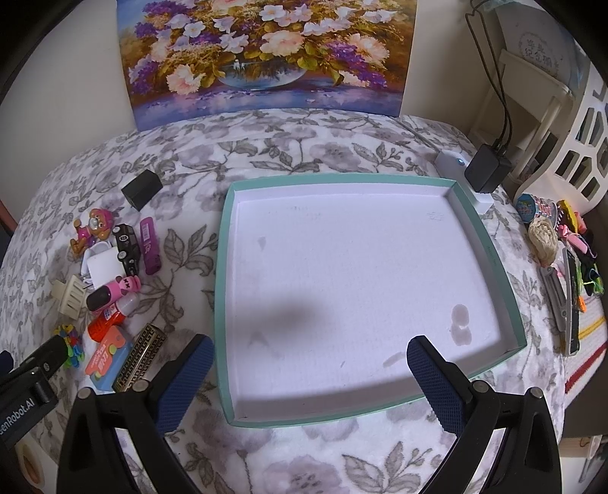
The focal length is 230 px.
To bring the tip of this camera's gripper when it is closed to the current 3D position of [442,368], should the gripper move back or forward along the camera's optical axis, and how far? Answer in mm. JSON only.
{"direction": "back", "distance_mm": 55}

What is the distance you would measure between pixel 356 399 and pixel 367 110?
1.584 feet

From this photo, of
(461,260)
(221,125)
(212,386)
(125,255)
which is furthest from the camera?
(221,125)

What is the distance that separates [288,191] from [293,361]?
17.8 cm

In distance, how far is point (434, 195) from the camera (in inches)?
10.88

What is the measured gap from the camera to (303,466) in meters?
0.137

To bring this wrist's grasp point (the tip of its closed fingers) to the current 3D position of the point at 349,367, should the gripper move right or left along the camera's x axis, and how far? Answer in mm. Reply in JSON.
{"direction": "right", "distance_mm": 33}

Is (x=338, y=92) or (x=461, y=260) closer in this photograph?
(x=461, y=260)

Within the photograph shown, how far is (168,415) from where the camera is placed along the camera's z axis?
0.193 feet

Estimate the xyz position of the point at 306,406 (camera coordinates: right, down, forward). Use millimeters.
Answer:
(-1, 110, 162)

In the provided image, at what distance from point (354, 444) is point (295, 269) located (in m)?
0.166

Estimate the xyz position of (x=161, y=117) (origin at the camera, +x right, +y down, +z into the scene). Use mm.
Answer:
(-321, -329, 357)

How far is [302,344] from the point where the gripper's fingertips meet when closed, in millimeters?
62

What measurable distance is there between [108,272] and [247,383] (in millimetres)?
182

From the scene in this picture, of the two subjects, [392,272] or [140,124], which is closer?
[392,272]

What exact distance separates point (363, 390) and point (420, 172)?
0.305 metres

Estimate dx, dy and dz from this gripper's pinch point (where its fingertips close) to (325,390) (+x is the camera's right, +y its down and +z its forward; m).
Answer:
(0.013, 0.062, 0.039)

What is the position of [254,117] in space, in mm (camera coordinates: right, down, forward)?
(-100, -277, 361)

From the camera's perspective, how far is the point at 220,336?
164mm

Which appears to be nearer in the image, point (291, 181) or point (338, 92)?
point (291, 181)

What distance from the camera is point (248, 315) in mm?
195

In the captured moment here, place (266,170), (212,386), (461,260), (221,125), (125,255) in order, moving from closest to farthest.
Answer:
1. (212,386)
2. (125,255)
3. (461,260)
4. (266,170)
5. (221,125)

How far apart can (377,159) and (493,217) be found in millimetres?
207

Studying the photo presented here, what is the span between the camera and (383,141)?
32.2cm

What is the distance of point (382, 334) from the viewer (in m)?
0.191

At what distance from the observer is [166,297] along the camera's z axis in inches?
7.92

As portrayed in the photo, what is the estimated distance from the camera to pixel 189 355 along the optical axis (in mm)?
83
